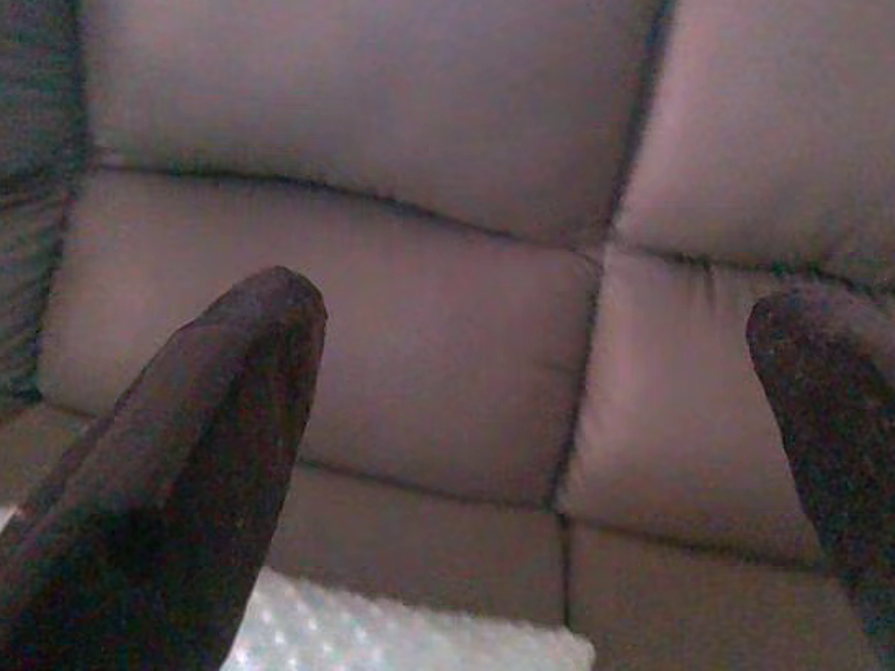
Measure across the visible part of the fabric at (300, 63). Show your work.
Real span ~ 50.1 cm
Opposite edges: (89, 63), (642, 63)
Span in the image = 642 - 89 = 553 px
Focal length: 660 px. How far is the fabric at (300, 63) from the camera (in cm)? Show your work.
Distance from the camera = focal length * real span / span in the image = 660 * 50.1 / 553 = 59.8 cm
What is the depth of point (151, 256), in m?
0.620
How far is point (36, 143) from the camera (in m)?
0.629
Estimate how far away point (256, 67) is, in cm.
56.7
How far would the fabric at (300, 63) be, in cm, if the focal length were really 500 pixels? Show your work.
Distance from the camera = focal length * real span / span in the image = 500 * 50.1 / 553 = 45.3 cm
